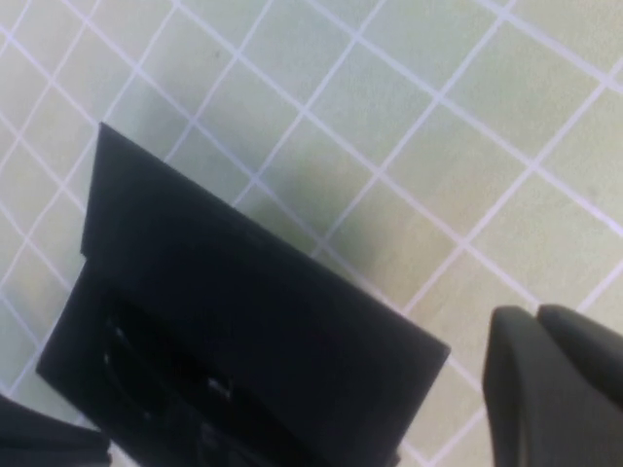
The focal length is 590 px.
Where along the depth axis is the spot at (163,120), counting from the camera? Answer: About 11.7 in
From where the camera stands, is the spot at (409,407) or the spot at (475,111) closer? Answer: The spot at (409,407)
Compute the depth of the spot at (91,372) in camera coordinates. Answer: About 10.7 in
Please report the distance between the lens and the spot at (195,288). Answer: About 9.4 in
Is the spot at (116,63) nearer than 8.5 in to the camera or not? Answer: No
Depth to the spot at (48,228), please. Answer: About 12.7 in
